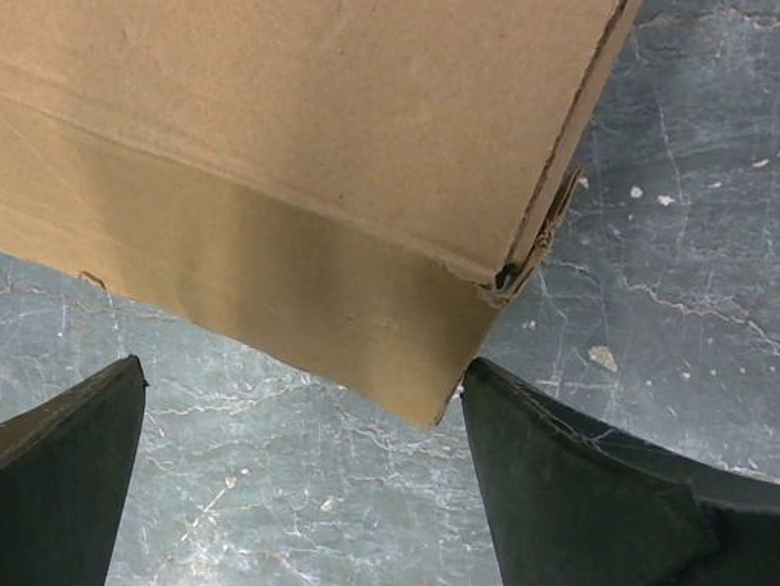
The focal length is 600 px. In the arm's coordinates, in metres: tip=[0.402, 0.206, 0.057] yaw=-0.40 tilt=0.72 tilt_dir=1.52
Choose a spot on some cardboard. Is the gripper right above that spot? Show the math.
Cardboard: pixel (299, 143)
Going straight down, the gripper lands at: (341, 329)
Error right in the image ≈ 0.008 m (as if seen from straight overhead; perspective puts the point's pixel left of the landing spot)
Error up in the image ≈ 0.055 m
Image right, in the arm's axes = (cos(yaw), sin(yaw)) = (cos(-0.40), sin(-0.40)) = (0.921, -0.389)
Image up, in the arm's axes = (-sin(yaw), cos(yaw)) = (0.389, 0.921)
Move = error right × image right + error up × image up = 0.008 × (0.921, -0.389) + 0.055 × (0.389, 0.921) = (0.029, 0.048) m
Goal = tip + move = (0.402, 0.206) + (0.029, 0.048) = (0.431, 0.254) m
Length of the move = √(0.029² + 0.048²) = 0.056 m
Lined up (within 0.02 m)? 0.056 ≥ 0.02, so no
